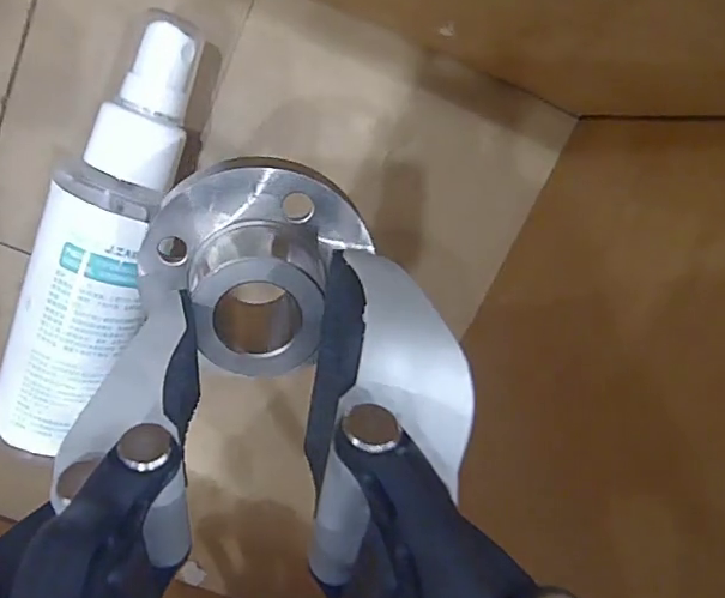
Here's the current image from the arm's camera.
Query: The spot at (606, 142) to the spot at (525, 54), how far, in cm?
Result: approximately 3.9 centimeters
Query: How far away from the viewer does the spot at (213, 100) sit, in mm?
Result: approximately 174 millimeters
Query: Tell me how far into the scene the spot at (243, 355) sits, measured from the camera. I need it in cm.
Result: approximately 12.8 centimeters
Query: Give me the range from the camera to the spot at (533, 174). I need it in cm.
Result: approximately 19.7 centimeters
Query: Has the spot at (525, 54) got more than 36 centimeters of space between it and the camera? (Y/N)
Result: N
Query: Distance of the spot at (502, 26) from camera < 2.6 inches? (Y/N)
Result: N
